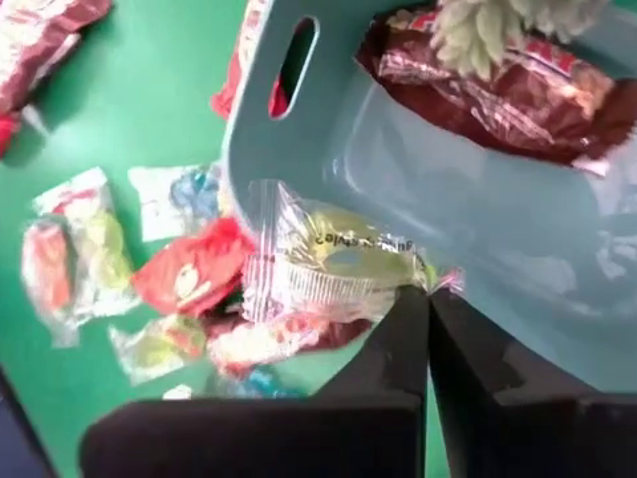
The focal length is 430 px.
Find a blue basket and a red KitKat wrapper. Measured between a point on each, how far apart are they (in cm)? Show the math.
Blue basket: at (635, 267), depth ≈ 15.0 cm
Red KitKat wrapper: at (551, 112), depth ≈ 13.5 cm
Difference across the image ≈ 6.1 cm
Depth difference = 15.0 − 13.5 = 1.5 cm
Total distance = √(difference across the image² + depth difference²) = √(6.1² + 1.5²) = 6.3 cm
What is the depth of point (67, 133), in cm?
23.5
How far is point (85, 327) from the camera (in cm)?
25.8
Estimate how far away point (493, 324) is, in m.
0.08
